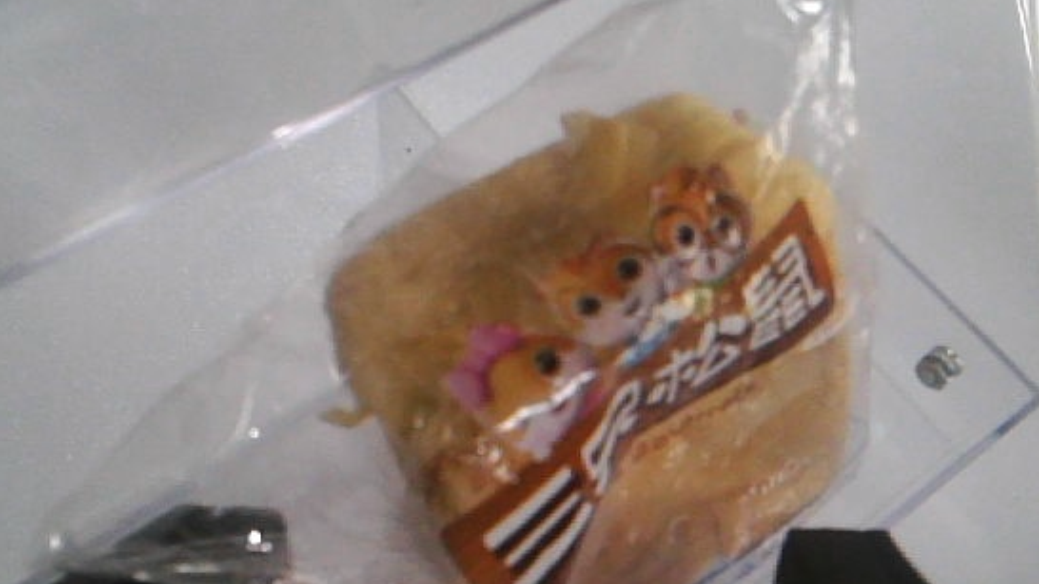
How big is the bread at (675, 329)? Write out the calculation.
Physical size ≈ 7.4 cm
Opposite edges: (421, 490), (835, 228)
Apparent size = sqrt((835 - 421)^2 + (490 - 228)^2) = 490 px
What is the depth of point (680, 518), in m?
0.149
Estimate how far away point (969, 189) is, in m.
0.364
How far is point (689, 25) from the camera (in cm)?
38.6
